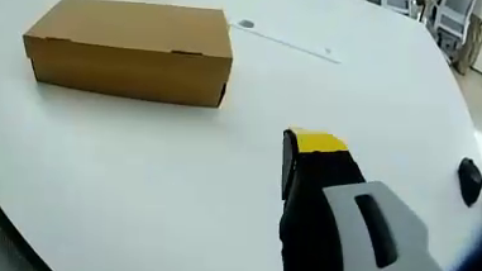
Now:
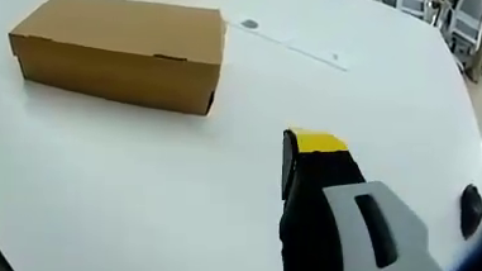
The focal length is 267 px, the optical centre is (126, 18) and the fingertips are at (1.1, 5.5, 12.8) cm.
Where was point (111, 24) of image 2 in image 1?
[125, 25]
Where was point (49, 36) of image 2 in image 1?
[66, 36]
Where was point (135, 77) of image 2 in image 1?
[149, 74]
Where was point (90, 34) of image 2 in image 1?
[106, 34]
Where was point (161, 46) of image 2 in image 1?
[174, 43]
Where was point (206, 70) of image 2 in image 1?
[219, 64]
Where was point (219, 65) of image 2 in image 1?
[231, 58]
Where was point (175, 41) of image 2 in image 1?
[186, 38]
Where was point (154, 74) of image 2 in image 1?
[168, 70]
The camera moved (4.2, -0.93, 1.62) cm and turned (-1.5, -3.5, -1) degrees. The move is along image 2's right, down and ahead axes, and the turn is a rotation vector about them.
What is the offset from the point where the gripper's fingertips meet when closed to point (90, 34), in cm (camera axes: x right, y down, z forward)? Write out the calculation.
Match in image 1: (106, 34)
Lens distortion: small
Without the rotation = (106, 34) rotated by (1.5, 3.5, 1) degrees = (122, 27)
Disparity in x = 122 - 90 = 32 px
Pixels from centre = 122 - 126 = -4 px
Depth = (focal length · move right - pixels from centre · move ahead) / disparity = (267 · 4.2 - (-4) · 1.62) / 32 = (1121.4 - (-6.48)) / 32 = 1127.88 / 32 = 35.2 cm
Right of the camera = (x - centre x) · depth / focal length = (90 - 126) · 35.2 / 267 = -4.7 cm
Down from the camera = (y - centre y) · depth / focal length = (34 - 18) · 35.2 / 267 = 2.1 cm
Offset = (right, down, depth) - fingertips = (-4.7, 2.1, 35.2) - (1.1, 5.5, 12.8) = (-5.8, -3.4, 22.4) cm
Would the fingertips close on that exact spot? no
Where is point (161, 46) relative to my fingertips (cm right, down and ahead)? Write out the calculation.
Match in image 1: (174, 43)
Lens distortion: small
Without the rotation = (174, 43) rotated by (1.5, 3.5, 1) degrees = (191, 37)
Disparity in x = 191 - 161 = 30 px
Pixels from centre = 191 - 126 = 65 px
Depth = (focal length · move right - pixels from centre · move ahead) / disparity = (267 · 4.2 - 65 · 1.62) / 30 = (1121.4 - 105.3) / 30 = 1016.1 / 30 = 33.9 cm
Right of the camera = (x - centre x) · depth / focal length = (161 - 126) · 33.9 / 267 = 4.4 cm
Down from the camera = (y - centre y) · depth / focal length = (46 - 18) · 33.9 / 267 = 3.6 cm
Offset = (right, down, depth) - fingertips = (4.4, 3.6, 33.9) - (1.1, 5.5, 12.8) = (3.3, -1.9, 21.1) cm
Would the fingertips close on that exact spot? no
